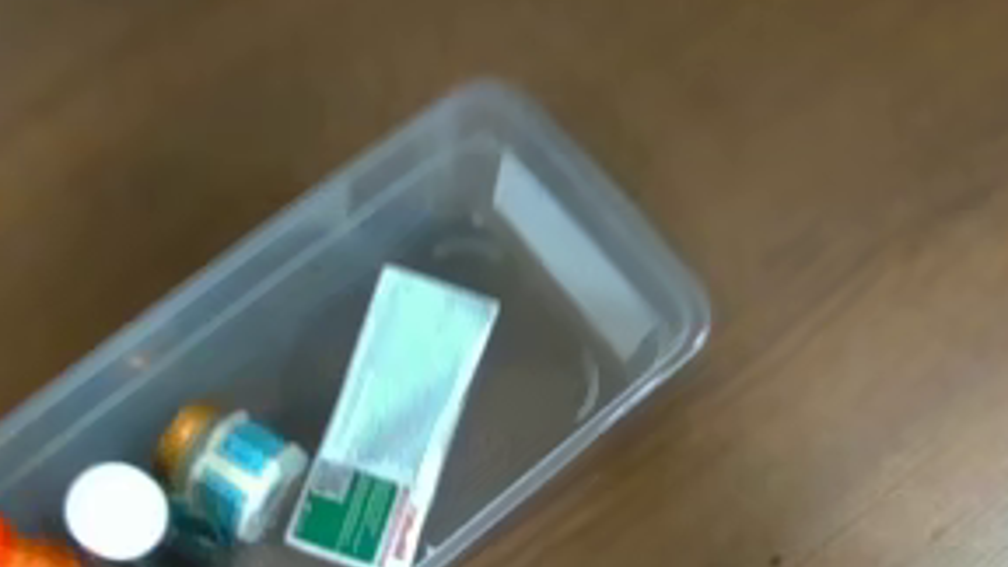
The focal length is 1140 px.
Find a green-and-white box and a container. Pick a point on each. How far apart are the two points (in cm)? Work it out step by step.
Green-and-white box: pixel (372, 481), depth ≈ 45.6 cm
Container: pixel (474, 201), depth ≈ 49.4 cm
Offset across the image ≈ 12.6 cm
Depth offset = 49.4 - 45.6 = 3.8 cm
Total distance = √(offset across the image² + depth offset²) = √(12.6² + 3.8²) = 13.2 cm
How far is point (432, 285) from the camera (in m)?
0.474
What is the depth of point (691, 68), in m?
0.538
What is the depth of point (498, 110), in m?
0.427
